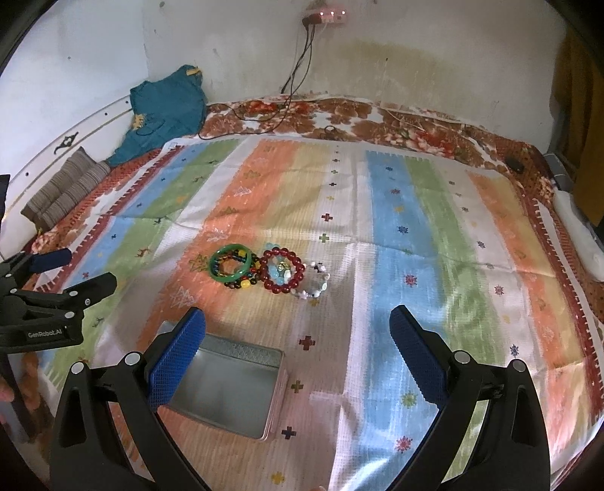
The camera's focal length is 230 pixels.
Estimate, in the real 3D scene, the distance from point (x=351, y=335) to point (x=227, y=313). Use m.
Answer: 0.166 m.
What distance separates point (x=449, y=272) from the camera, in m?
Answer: 0.325 m.
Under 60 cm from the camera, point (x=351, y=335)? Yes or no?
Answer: Yes.
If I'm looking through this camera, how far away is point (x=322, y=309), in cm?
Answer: 29.6 cm.
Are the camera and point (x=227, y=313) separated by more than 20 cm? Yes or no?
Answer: Yes.
